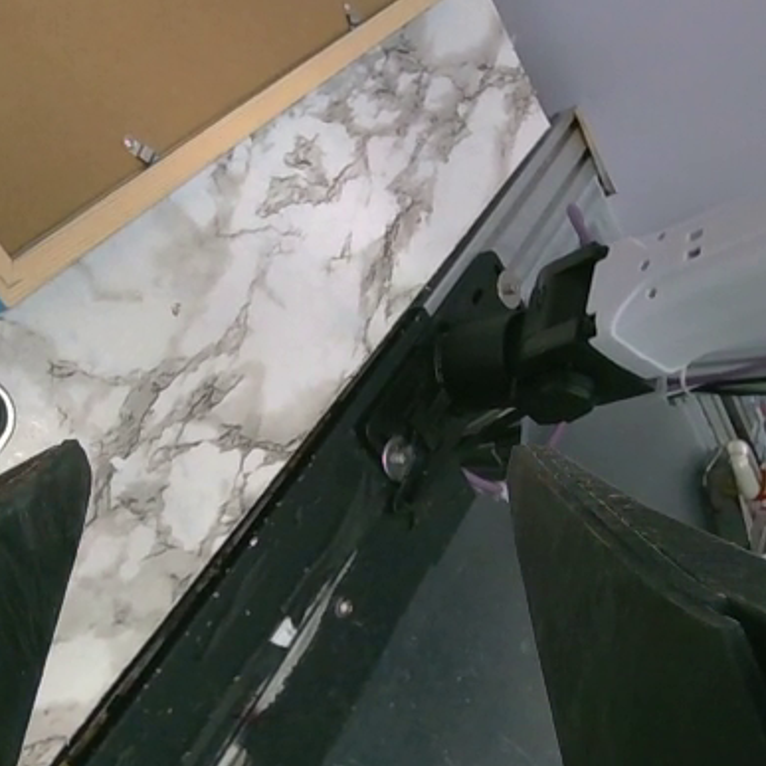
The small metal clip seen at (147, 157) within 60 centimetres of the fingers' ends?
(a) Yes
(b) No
a
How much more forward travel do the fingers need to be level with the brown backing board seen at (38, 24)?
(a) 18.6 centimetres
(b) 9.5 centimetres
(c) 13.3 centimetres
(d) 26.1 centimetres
d
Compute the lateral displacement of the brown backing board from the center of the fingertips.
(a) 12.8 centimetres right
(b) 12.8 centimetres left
b
